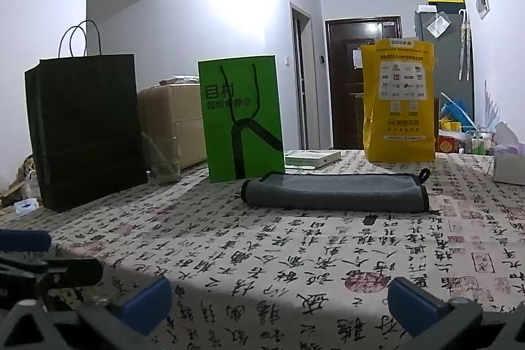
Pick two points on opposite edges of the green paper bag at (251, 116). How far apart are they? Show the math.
True size ≈ 16.8 cm
Edge pixels: (203, 121), (279, 114)
Apparent size = sqrt((279 - 203)^2 + (121 - 114)^2) = 76 px
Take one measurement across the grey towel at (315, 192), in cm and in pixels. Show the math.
True size ≈ 29.1 cm
Edge pixels: (241, 195), (425, 190)
Apparent size = sqrt((425 - 241)^2 + (195 - 190)^2) = 184 px
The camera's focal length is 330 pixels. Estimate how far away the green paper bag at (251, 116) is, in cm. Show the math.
Depth = focal length * true size / apparent size = 330 * 16.8 / 76 = 72.9 cm
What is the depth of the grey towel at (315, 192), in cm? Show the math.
Depth = focal length * true size / apparent size = 330 * 29.1 / 184 = 52.2 cm
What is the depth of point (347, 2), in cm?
448.7
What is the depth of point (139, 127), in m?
0.741
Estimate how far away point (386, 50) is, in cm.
71.6
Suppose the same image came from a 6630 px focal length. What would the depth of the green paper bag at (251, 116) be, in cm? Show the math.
Depth = focal length * true size / apparent size = 6630 * 16.8 / 76 = 1465.6 cm
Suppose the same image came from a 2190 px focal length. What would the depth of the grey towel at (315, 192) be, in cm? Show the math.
Depth = focal length * true size / apparent size = 2190 * 29.1 / 184 = 346.4 cm
